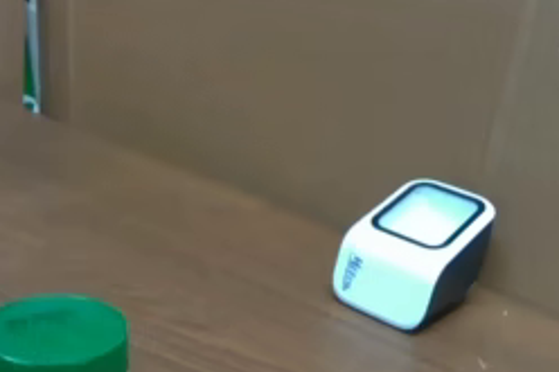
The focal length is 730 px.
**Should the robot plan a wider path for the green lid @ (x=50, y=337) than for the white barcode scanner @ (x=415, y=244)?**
No.

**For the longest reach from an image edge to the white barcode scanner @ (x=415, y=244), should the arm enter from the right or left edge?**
Left.

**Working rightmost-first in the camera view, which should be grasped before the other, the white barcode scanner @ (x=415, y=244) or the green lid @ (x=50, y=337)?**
The white barcode scanner.

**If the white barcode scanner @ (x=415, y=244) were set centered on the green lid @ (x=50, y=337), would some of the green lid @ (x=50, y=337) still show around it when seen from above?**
No.

